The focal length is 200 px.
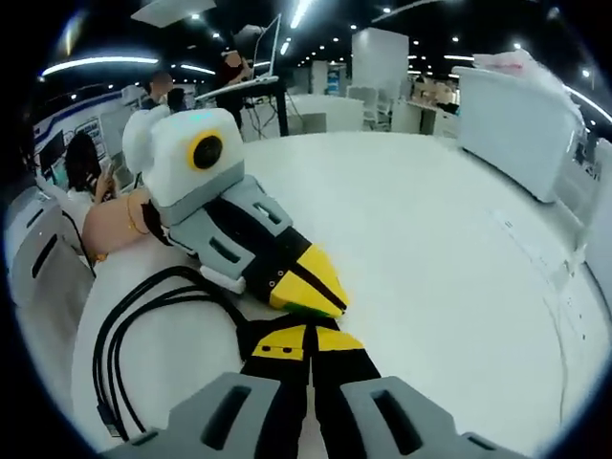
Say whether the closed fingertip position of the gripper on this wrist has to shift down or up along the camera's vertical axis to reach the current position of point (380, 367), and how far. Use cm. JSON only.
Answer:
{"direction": "down", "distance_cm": 3.2}

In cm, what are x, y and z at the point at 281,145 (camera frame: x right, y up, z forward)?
(-8.4, 20.2, 45.3)

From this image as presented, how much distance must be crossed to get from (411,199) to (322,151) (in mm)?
228

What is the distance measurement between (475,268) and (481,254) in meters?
0.03

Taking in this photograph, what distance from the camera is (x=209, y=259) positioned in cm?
11.8

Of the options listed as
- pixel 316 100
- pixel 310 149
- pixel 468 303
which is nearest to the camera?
pixel 468 303

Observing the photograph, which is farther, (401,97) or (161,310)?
(401,97)

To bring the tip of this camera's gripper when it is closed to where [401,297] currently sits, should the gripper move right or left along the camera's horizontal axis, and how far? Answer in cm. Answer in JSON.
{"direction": "right", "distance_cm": 5.4}

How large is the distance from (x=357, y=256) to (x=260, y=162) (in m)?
0.29

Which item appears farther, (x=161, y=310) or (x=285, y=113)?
(x=285, y=113)

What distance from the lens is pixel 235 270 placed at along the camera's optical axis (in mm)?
119

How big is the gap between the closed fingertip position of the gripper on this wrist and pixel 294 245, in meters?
0.05

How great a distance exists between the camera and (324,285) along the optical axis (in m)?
0.13

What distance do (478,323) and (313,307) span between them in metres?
0.14

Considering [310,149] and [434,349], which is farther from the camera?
[310,149]

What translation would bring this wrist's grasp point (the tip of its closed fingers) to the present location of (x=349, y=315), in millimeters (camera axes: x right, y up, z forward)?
(12, -5, 6)

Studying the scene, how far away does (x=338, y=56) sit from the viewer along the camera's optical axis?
386.6 centimetres

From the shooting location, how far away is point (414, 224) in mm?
210

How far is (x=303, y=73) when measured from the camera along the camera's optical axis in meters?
4.16

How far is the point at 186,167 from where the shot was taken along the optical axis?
0.10 meters

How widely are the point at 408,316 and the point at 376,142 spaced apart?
444mm

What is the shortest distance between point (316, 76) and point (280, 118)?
4975mm

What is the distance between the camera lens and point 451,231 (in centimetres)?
19.8

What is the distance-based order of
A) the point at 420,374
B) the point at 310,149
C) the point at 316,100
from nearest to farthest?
the point at 420,374
the point at 310,149
the point at 316,100

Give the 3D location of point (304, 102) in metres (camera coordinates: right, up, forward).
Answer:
(-0.115, 1.200, 1.644)

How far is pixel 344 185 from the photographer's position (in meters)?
0.28

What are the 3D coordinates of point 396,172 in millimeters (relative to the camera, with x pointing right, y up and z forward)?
(137, 98, 320)
